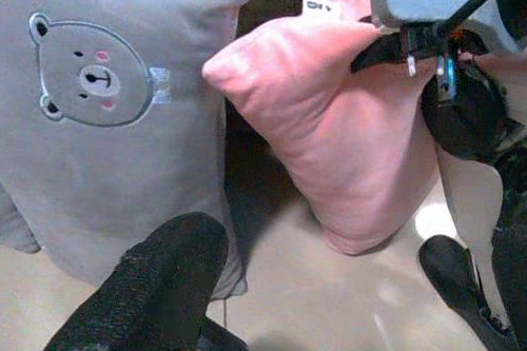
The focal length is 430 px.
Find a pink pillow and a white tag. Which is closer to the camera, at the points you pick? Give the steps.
Pink pillow: pixel (349, 135), depth ≈ 39.8 cm
White tag: pixel (316, 8), depth ≈ 31.1 cm
Comparison: 31.1 < 39.8
Closer to the camera: white tag
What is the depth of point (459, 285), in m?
0.637
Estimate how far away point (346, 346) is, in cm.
63.7
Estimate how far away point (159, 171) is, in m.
0.379
